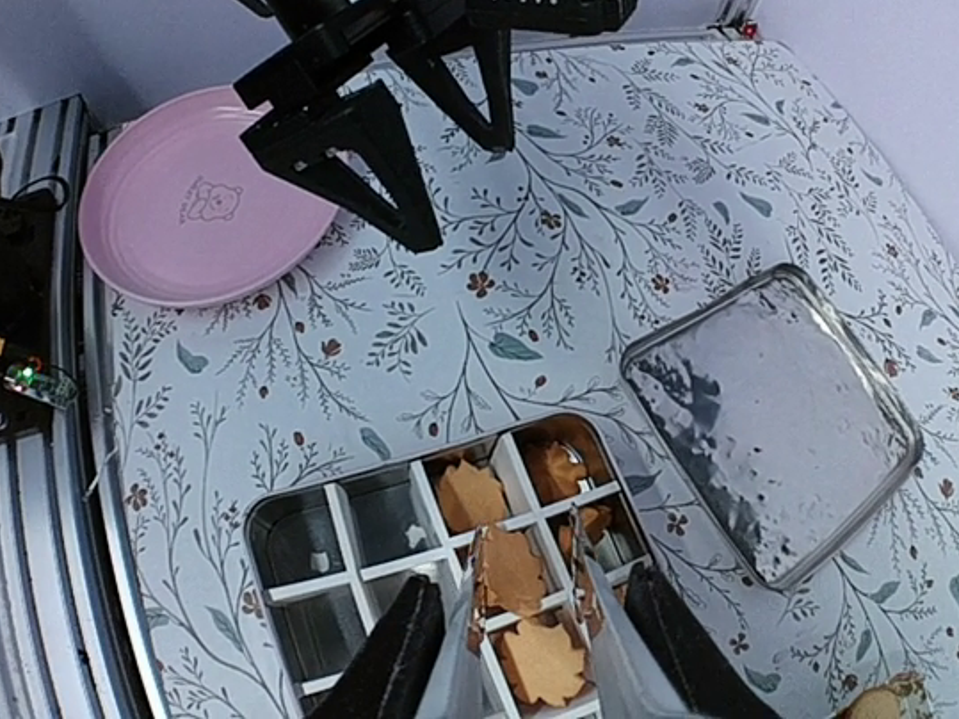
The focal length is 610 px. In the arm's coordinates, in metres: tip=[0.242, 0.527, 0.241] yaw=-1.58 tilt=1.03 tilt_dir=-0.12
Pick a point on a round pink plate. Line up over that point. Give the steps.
Round pink plate: at (187, 225)
Spot straight below the gripper: (460, 629)
Error right in the image ≈ -0.200 m
Error up in the image ≈ 0.240 m
Image right, in the arm's axes = (cos(yaw), sin(yaw)) = (cos(-1.58), sin(-1.58)) = (-0.009, -1.000)
Image up, in the arm's axes = (-sin(yaw), cos(yaw)) = (1.000, -0.009)
Move = error right * image right + error up * image up = -0.200 * (-0.009, -1.000) + 0.240 * (1.000, -0.009) = (0.242, 0.198) m
New position = tip + move = (0.242, 0.527) + (0.242, 0.198) = (0.484, 0.725) m
Length of the move = sqrt(0.242^2 + 0.198^2) = 0.313 m
Already lined up (within 0.02 m)? 0.313 >= 0.02, so no
